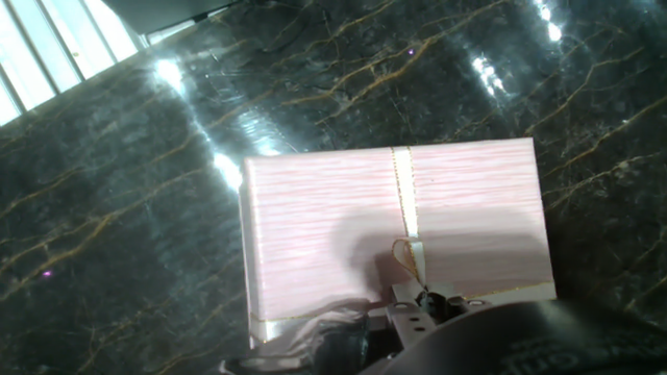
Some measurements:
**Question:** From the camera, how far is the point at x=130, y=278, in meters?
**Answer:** 0.32 m

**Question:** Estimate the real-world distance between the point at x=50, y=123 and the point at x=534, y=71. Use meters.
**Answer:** 0.35 m

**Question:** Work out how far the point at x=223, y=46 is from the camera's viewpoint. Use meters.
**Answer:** 0.34 m

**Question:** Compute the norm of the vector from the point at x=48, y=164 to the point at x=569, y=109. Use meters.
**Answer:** 0.37 m

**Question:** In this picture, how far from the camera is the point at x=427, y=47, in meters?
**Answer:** 0.34 m

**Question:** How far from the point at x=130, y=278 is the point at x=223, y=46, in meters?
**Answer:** 0.17 m

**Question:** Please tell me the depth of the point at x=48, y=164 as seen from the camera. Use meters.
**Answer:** 0.32 m

